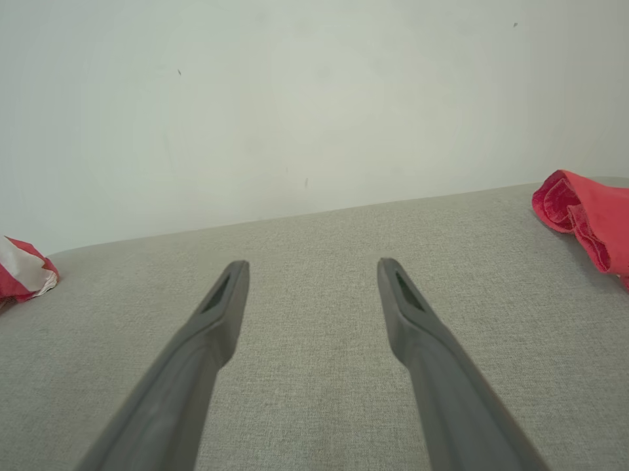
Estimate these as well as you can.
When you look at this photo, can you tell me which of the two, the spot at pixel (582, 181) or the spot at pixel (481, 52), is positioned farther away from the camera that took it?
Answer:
the spot at pixel (481, 52)
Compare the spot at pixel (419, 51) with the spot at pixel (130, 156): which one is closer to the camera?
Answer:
the spot at pixel (419, 51)
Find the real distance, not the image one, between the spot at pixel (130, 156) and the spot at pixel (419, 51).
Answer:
approximately 60.7 centimeters
